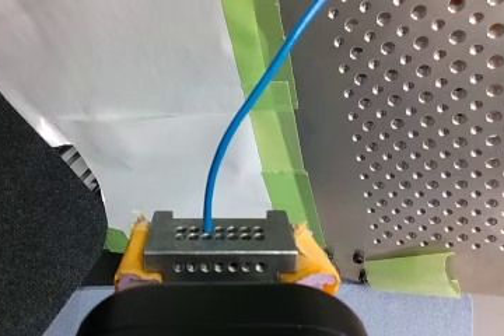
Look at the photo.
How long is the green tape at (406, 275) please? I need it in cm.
7.3 cm
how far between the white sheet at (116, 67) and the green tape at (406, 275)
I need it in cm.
33.7 cm
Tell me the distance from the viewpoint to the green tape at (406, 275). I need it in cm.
40.1 cm
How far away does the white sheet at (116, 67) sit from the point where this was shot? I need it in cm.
39.8 cm
